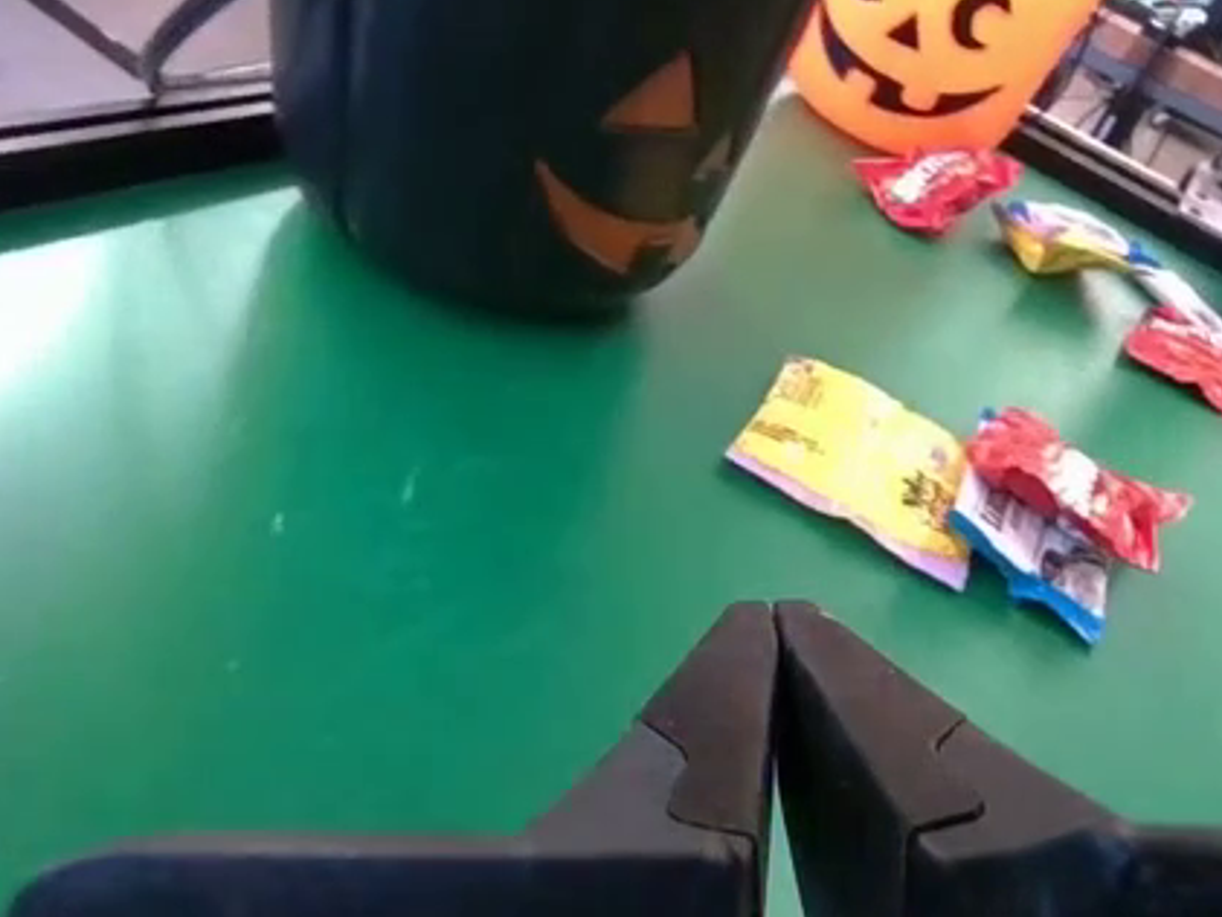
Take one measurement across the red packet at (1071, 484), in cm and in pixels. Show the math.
True span ≈ 6.5 cm
Edges: (976, 435), (1156, 529)
Span in pixels = √((1156 - 976)² + (529 - 435)²) = 203 px
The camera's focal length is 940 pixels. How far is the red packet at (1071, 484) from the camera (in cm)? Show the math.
Depth = focal length · true span / span in pixels = 940 · 6.5 / 203 = 30.1 cm
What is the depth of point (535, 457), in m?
0.268
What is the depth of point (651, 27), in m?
0.231
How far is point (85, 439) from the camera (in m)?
0.220
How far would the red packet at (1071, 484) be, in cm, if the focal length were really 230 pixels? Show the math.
Depth = focal length · true span / span in pixels = 230 · 6.5 / 203 = 7.4 cm
